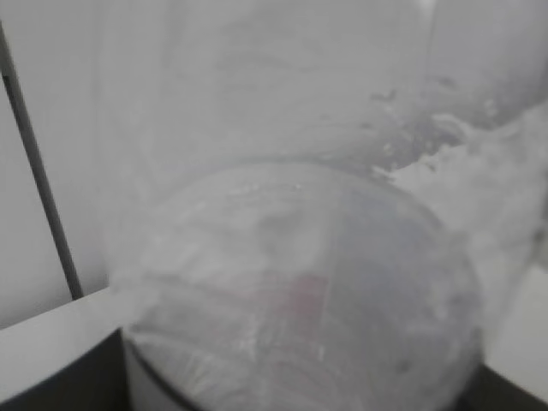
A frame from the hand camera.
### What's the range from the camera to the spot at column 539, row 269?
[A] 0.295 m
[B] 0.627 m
[A] 0.295 m

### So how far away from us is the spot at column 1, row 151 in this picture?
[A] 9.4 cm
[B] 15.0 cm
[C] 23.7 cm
[C] 23.7 cm

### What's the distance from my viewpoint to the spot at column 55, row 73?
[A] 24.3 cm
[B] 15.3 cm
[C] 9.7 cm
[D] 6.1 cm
[A] 24.3 cm

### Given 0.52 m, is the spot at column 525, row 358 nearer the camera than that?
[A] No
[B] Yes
[B] Yes

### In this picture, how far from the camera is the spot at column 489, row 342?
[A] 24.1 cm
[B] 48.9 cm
[A] 24.1 cm

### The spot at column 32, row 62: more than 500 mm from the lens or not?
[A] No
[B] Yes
[A] No

